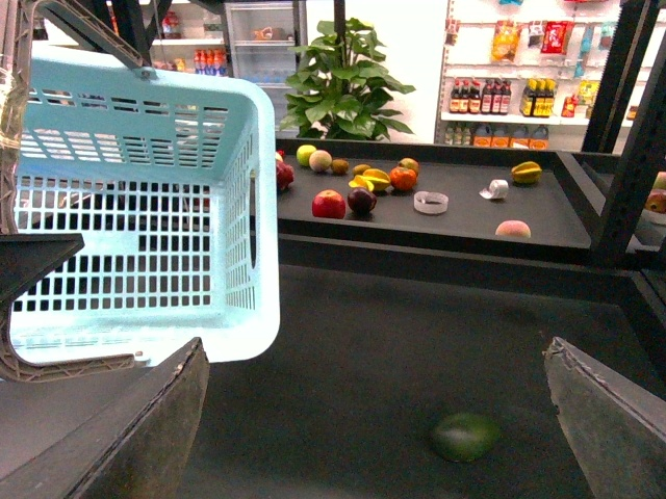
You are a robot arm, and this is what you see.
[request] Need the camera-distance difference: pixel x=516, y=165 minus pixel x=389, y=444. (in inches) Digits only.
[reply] 35.4
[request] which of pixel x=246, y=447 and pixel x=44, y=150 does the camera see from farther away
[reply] pixel x=246, y=447
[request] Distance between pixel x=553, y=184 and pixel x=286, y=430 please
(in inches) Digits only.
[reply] 46.1
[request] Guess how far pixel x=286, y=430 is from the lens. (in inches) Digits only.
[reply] 22.9
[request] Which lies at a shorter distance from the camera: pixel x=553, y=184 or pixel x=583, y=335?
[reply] pixel x=583, y=335
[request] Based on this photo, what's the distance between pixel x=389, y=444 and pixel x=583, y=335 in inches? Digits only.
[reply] 16.6
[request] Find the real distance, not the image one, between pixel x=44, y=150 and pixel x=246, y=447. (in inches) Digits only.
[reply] 17.5
